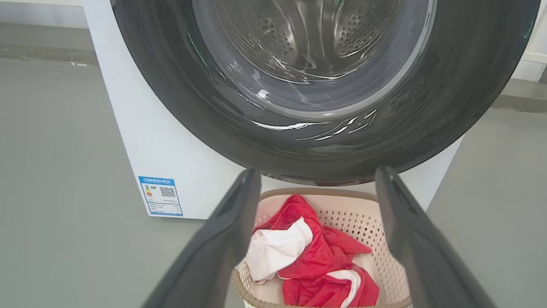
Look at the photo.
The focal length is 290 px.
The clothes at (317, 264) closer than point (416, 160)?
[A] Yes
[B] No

B

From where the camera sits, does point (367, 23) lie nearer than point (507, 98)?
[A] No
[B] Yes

B

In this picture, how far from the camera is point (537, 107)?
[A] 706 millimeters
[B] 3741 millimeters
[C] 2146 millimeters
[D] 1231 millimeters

D

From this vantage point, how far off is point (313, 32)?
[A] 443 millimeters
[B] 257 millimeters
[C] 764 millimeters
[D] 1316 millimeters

A

